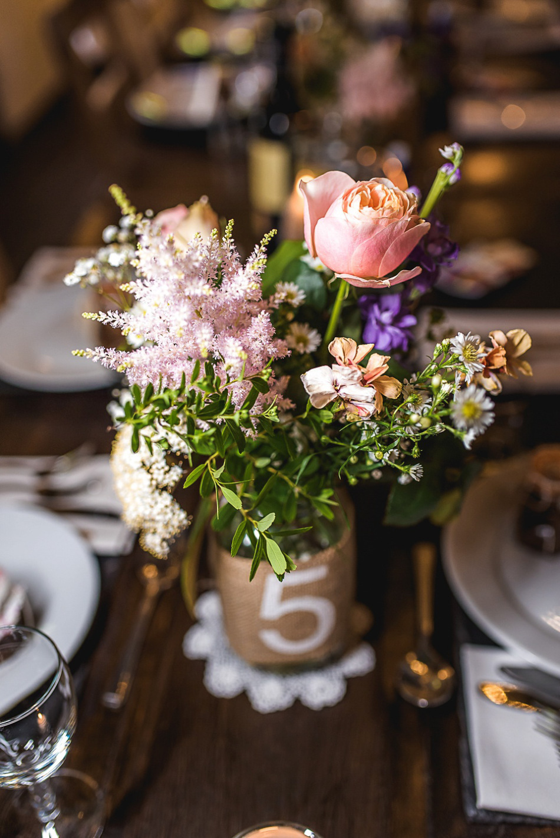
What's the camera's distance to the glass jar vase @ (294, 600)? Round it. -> around 63 cm
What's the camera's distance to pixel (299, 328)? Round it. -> around 56 cm
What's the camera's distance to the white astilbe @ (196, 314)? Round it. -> around 51 cm
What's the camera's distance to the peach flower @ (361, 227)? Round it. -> around 49 cm
